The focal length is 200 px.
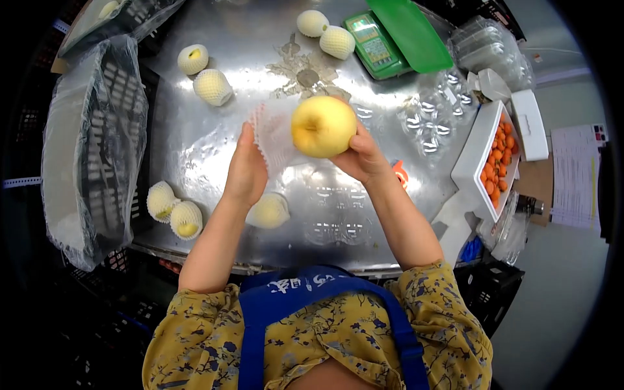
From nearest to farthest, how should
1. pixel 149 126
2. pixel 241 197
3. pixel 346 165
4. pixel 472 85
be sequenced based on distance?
pixel 241 197, pixel 346 165, pixel 149 126, pixel 472 85

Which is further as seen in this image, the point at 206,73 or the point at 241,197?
the point at 206,73

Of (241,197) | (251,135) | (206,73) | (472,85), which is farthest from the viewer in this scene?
(472,85)

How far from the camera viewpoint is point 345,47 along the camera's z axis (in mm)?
416

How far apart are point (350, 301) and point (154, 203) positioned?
1.581 feet

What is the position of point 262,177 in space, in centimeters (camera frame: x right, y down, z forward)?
(-6.8, -2.3, 28.4)

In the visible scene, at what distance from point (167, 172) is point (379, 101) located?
2.116ft

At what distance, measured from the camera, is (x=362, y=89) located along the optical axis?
0.503 meters

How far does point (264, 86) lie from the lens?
473 mm

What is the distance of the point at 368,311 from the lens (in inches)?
8.76

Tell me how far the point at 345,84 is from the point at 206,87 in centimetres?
36.8

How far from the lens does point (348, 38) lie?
0.403 m

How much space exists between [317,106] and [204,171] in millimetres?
407

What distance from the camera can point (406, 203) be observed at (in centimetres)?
28.8

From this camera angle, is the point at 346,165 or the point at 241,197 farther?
the point at 346,165

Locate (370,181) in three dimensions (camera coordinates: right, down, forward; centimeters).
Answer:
(9.6, -1.9, 30.0)

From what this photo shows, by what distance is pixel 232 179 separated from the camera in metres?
0.244

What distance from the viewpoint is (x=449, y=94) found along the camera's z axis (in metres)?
0.533

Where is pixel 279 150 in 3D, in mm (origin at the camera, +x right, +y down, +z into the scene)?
(-48, -69, 316)

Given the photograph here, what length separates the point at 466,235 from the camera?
0.608m

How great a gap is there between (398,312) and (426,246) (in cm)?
12.7

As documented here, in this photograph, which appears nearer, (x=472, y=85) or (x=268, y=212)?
(x=268, y=212)

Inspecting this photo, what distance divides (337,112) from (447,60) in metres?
0.570
